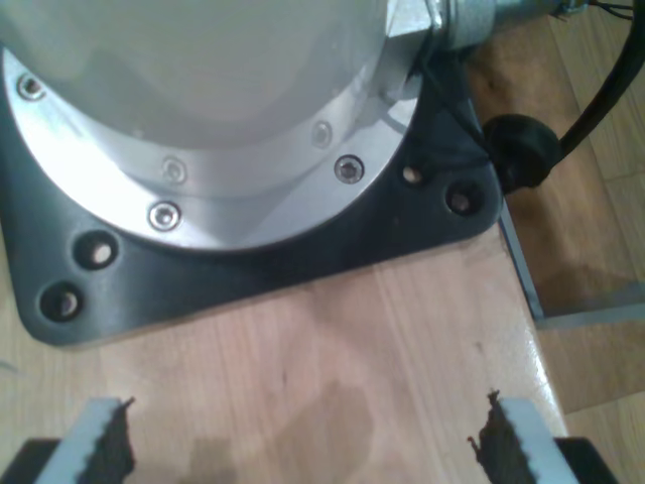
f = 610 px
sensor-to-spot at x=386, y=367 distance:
0.186 m.
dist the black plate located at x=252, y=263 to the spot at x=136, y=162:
0.057 m.
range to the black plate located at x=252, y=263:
0.171 m.
